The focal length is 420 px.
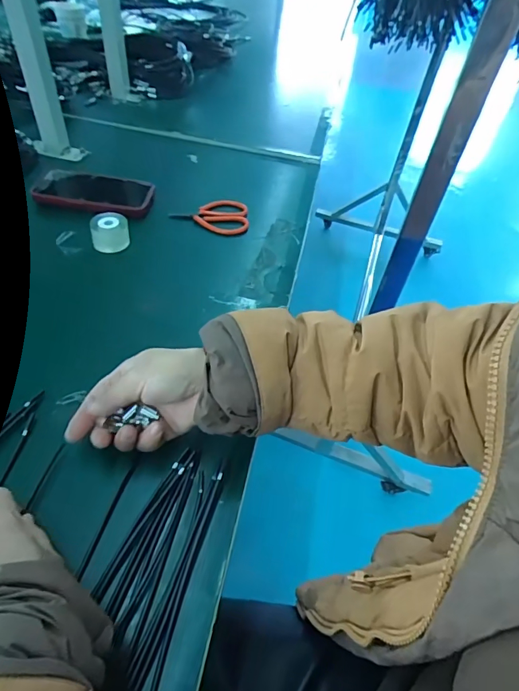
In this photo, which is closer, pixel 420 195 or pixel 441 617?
pixel 441 617

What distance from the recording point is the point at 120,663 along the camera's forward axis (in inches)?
11.13

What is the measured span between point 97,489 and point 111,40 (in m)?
0.902

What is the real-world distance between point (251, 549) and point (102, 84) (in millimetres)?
1129

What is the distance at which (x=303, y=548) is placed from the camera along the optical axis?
3.400ft

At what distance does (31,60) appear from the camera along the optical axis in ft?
1.991

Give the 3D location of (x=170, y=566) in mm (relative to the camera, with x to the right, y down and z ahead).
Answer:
(-71, 175, 329)

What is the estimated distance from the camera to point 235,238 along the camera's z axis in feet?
1.989

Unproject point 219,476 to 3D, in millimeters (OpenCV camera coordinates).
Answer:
(-34, 113, 357)

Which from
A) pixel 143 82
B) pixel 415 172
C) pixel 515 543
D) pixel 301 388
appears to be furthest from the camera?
pixel 415 172

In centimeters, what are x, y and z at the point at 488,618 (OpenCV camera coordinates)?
(9.2, 10.9, 16.6)

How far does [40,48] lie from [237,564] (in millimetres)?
1087

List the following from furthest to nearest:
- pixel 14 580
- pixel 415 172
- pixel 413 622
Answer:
pixel 415 172, pixel 14 580, pixel 413 622

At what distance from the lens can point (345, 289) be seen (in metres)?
2.092

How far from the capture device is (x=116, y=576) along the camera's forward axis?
0.313m

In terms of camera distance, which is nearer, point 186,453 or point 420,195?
point 186,453

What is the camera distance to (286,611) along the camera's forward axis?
45.3 centimetres

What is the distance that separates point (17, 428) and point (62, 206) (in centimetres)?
35.1

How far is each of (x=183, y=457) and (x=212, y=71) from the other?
1057mm

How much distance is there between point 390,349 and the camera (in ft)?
1.018

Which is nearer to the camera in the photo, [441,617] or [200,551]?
[441,617]

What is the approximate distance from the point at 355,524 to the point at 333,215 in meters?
1.343

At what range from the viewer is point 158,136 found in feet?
2.567
